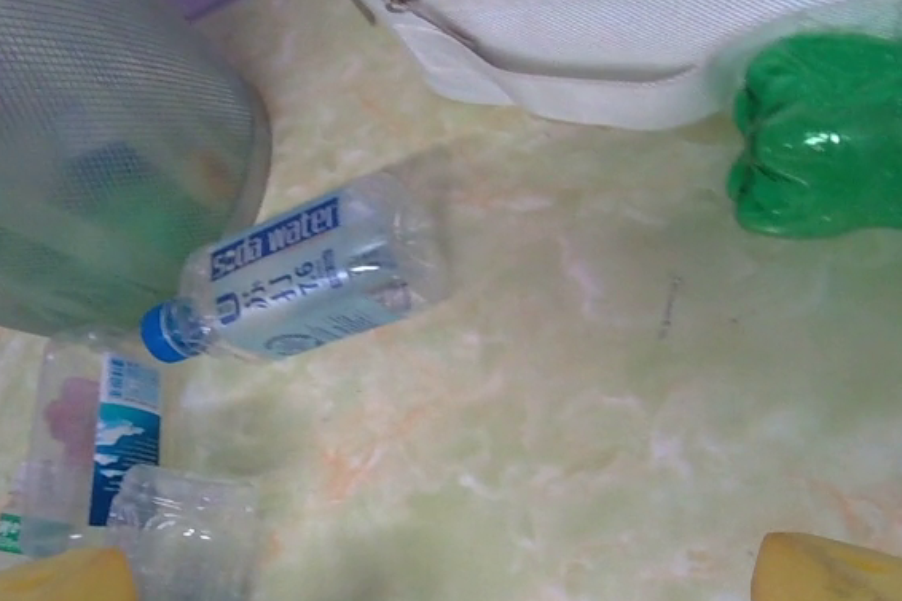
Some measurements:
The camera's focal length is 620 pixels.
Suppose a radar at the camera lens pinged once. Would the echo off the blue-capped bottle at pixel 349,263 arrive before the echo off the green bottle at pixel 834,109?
no
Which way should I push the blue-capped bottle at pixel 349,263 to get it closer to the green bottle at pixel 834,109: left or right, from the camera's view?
right
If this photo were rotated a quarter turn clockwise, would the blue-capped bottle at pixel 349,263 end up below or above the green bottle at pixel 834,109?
above
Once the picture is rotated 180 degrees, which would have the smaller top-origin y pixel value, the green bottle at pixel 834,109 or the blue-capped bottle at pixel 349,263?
the blue-capped bottle
